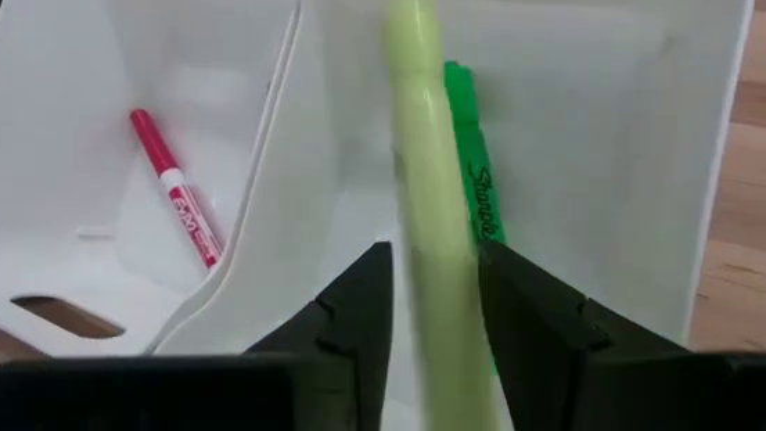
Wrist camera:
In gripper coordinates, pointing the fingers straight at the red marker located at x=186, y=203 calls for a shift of 0.120 m to the left and 0.035 m down.
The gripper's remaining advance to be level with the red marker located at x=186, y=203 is 0.116 m.
